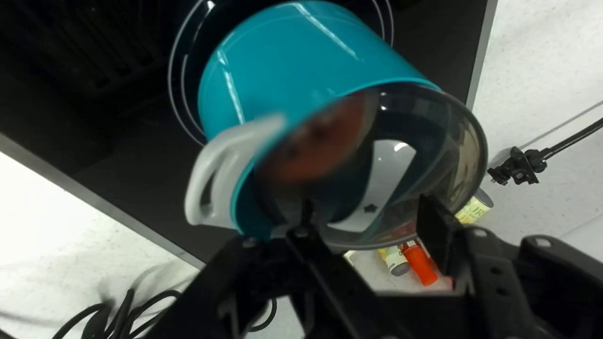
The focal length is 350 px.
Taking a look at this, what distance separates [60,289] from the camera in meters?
0.283

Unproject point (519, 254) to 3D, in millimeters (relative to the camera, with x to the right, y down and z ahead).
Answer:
(75, 29, 119)

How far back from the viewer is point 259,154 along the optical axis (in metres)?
0.120

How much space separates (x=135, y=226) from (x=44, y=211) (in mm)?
58

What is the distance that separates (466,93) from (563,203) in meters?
0.316

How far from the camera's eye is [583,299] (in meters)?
0.100

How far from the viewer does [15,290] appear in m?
0.263

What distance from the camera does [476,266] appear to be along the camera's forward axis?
0.098 m

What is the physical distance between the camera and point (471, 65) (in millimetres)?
281

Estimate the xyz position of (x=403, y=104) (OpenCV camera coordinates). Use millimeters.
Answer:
(39, -26, 135)

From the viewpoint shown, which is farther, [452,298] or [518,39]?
[518,39]

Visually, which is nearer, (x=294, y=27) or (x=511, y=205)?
(x=294, y=27)

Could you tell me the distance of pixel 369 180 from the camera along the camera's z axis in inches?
5.93

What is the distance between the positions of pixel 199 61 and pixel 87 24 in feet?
0.168

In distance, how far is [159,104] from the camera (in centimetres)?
19.2

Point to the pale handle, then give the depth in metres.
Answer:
[231, 141], 0.115 metres

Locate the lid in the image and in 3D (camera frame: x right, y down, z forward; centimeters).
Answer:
(372, 165), at (3.0, -0.2, 14.7)

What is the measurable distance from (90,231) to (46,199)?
0.147 ft
